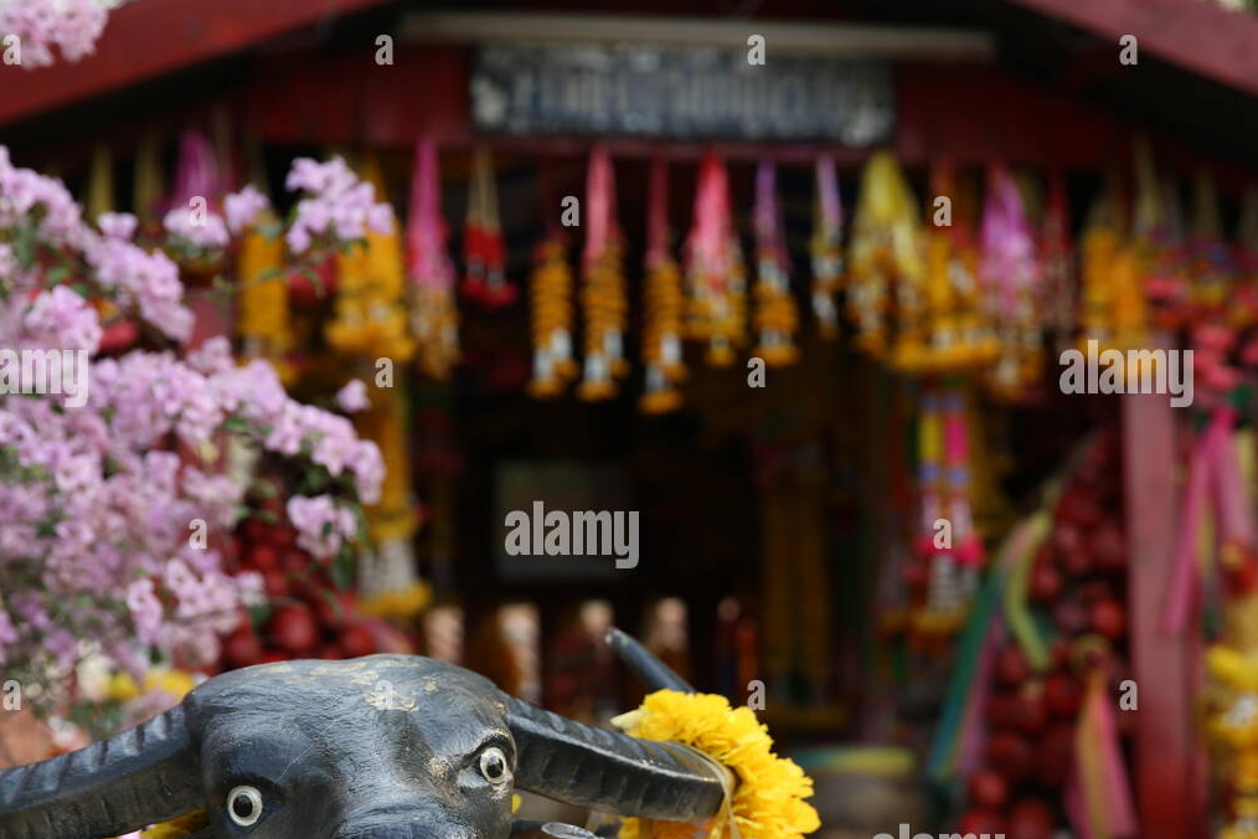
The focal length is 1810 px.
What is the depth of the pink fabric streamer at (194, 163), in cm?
698.4
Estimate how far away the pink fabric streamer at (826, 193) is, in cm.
743.0
